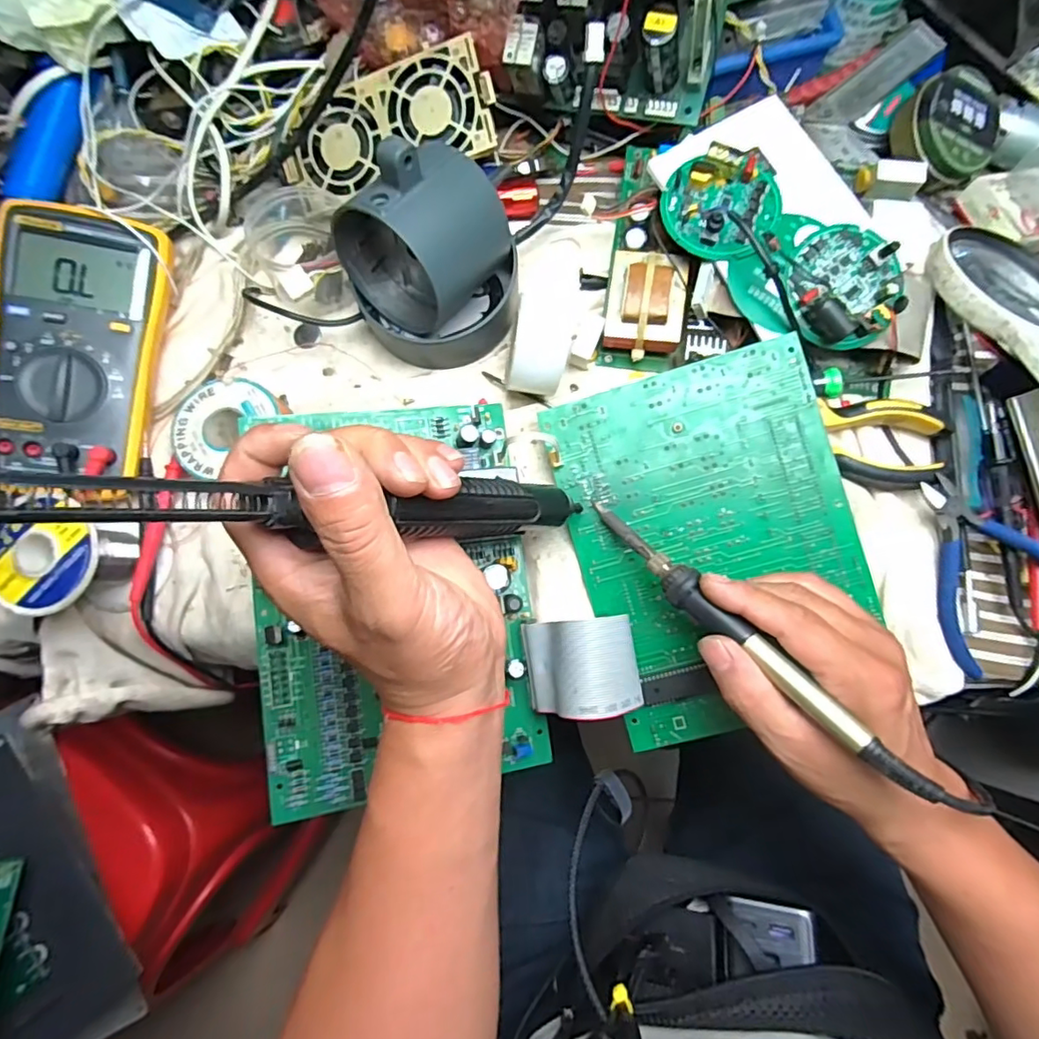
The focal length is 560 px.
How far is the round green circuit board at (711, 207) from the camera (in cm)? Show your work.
Edge pixels: (659, 201), (781, 201)
Physical size ≈ 7.5 cm
Size in the image = 781 − 659 = 122 px
Depth = focal length × physical size / size in the image = 560 × 7.5 / 122 = 34.4 cm
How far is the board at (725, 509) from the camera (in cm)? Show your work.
Edge pixels: (630, 381), (733, 731)
Physical size ≈ 21.9 cm
Size in the image = √((733 − 630)² + (731 − 381)²) = 365 px
Depth = focal length × physical size / size in the image = 560 × 21.9 / 365 = 33.6 cm
